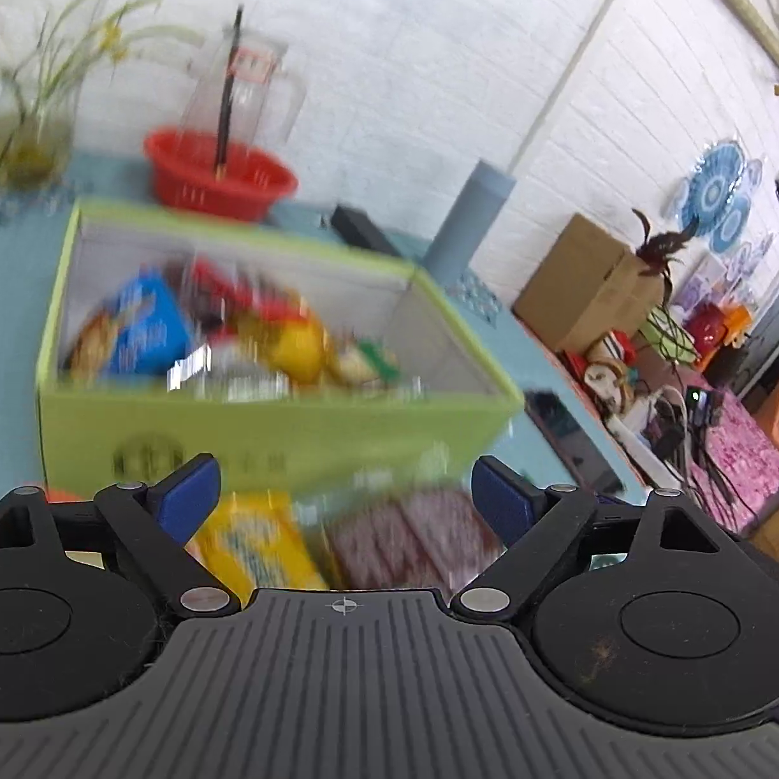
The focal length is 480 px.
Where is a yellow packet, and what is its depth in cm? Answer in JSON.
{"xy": [250, 541], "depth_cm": 21.5}
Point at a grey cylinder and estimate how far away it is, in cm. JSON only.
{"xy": [484, 196], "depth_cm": 58.5}
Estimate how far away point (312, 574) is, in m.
0.209
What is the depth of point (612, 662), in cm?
4.3
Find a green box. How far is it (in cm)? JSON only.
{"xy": [118, 429], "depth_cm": 18.3}
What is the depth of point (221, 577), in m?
0.191
